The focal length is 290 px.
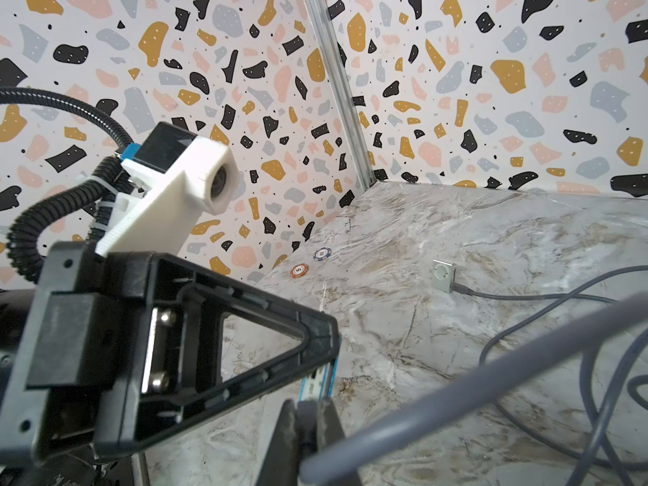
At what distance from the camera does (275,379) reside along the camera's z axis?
0.108 metres

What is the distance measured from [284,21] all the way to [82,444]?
0.760 m

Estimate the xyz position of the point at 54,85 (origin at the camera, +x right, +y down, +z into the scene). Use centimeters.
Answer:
(-43.2, -23.4, 45.0)

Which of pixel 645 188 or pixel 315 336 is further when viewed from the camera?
pixel 645 188

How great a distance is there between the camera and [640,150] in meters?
0.447

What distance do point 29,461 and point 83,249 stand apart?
57 mm

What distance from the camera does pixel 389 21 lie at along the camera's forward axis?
0.594m

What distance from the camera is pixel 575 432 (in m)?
0.263

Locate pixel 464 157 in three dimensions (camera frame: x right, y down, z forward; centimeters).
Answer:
(29.1, -16.7, 63.8)

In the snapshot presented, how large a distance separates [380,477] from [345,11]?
0.765 meters

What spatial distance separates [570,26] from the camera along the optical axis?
429 millimetres

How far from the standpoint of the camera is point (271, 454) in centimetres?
7.0

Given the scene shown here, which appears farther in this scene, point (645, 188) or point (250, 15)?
point (250, 15)

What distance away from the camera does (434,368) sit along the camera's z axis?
34.9 cm

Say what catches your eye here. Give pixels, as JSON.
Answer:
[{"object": "grey cable", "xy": [485, 363]}]

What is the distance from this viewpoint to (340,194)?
83.0cm

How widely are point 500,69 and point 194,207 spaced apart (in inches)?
22.11

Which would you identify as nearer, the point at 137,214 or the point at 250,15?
the point at 137,214
